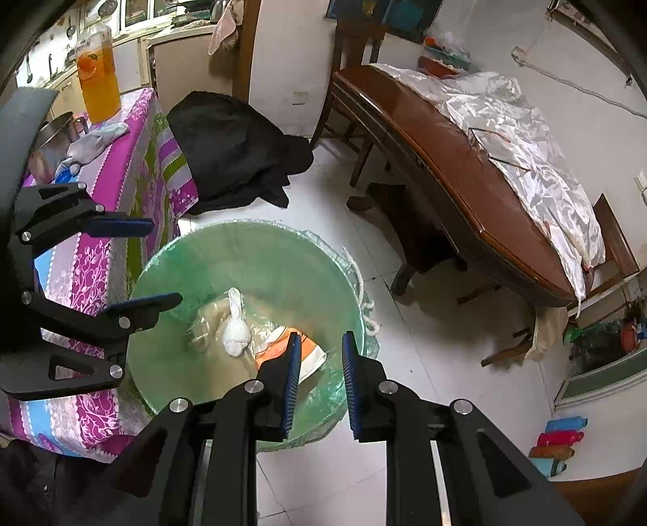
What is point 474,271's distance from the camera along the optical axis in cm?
133.7

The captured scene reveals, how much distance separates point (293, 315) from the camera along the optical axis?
1.195 ft

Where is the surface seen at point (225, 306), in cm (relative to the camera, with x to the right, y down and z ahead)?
(-15.9, 4.9, 38.3)

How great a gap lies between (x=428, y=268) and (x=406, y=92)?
0.738 metres

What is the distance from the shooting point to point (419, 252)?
104.3cm

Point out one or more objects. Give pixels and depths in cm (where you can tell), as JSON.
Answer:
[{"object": "green bag", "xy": [170, 275], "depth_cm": 25.9}, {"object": "orange-and-white wrapper", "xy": [279, 350]}, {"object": "rag", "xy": [97, 140]}, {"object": "purple patterned cloth", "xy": [134, 162], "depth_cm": 32.2}, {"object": "orange drink bottle", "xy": [97, 77]}, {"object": "white crumpled tissue", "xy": [237, 330], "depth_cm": 35.6}]

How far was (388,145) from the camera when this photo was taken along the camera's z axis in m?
0.491

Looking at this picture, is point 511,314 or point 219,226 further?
point 511,314

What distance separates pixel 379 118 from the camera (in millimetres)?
484

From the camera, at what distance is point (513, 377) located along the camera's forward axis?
1072 millimetres

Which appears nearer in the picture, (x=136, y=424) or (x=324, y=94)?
(x=136, y=424)

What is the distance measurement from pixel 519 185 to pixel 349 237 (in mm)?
875

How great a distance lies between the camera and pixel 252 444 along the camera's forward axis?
54 millimetres

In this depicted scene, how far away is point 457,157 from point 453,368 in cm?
98.9

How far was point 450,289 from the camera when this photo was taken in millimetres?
1236

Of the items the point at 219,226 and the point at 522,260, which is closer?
the point at 219,226

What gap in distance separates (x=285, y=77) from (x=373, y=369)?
1584mm

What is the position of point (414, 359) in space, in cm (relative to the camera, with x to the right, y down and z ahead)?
(41.4, 37.5, 102.3)
